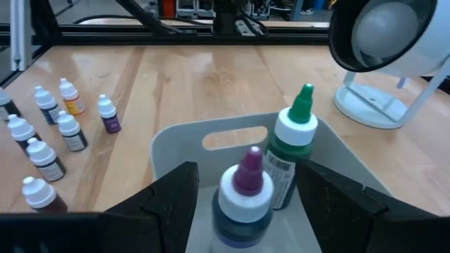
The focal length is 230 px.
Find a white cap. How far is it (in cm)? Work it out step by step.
Location: (38, 190)
Endpoints: (28, 177), (46, 205)
Apparent span = √((46 − 28)² + (205 − 177)²) = 33 px
Actual span ≈ 2.7 cm
Depth = focal length × actual span ÷ apparent span = 230 × 2.7 ÷ 33 = 18.8 cm
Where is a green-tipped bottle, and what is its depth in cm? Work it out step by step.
Location: (290, 146)
Endpoints: (268, 140), (311, 150)
Apparent span = √((311 − 268)² + (150 − 140)²) = 44 px
Actual span ≈ 3.0 cm
Depth = focal length × actual span ÷ apparent span = 230 × 3.0 ÷ 44 = 15.7 cm
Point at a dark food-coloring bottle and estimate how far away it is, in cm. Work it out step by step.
Location: (107, 108)
Endpoints: (101, 95), (116, 132)
Apparent span = √((116 − 101)² + (132 − 95)²) = 40 px
Actual span ≈ 4.8 cm
Depth = focal length × actual span ÷ apparent span = 230 × 4.8 ÷ 40 = 27.6 cm
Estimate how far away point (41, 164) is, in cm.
20.5
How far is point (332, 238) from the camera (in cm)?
7.7
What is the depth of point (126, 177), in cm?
23.1
